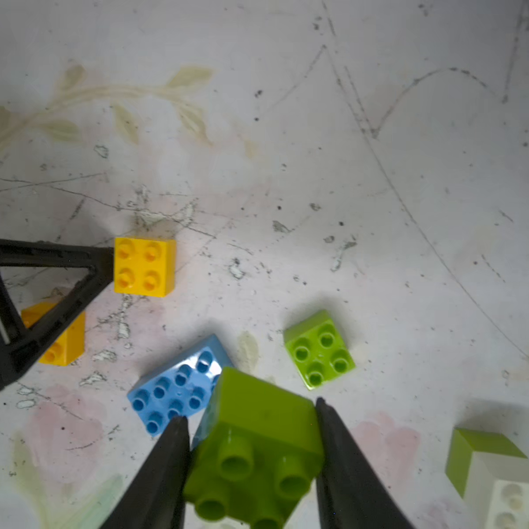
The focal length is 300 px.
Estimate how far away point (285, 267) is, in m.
0.189
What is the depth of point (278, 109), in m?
0.177
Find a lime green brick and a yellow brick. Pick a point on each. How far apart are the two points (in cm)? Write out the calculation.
Lime green brick: at (469, 441), depth ≈ 18.2 cm
Yellow brick: at (143, 270), depth ≈ 17.4 cm
Offset across the image ≈ 22.0 cm
Depth offset = 18.2 − 17.4 = 0.8 cm
Distance = √(offset across the image² + depth offset²) = √(22.0² + 0.8²) = 22.0 cm
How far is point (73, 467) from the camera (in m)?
0.221
